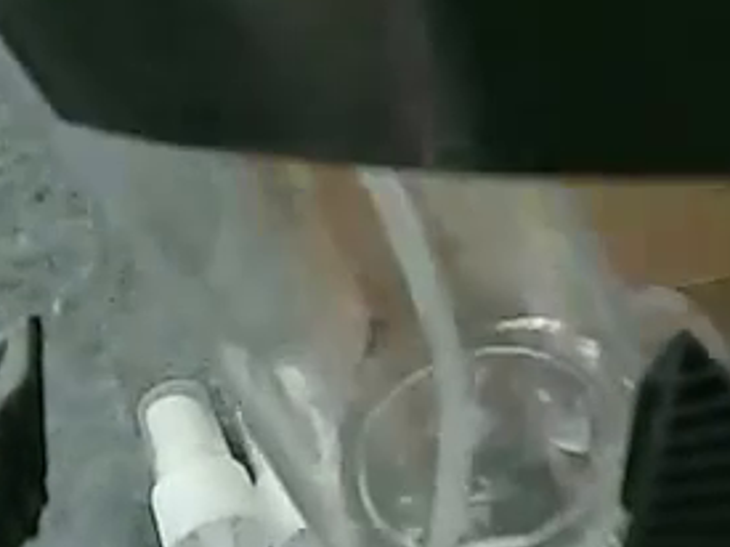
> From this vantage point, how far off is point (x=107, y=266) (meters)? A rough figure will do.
approx. 0.32 m
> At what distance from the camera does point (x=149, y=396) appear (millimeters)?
approx. 284 mm
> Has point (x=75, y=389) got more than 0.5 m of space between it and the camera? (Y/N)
N
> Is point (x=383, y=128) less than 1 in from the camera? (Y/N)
N
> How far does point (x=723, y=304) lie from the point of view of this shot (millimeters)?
approx. 304 mm
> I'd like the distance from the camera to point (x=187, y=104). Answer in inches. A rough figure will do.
approx. 3 in
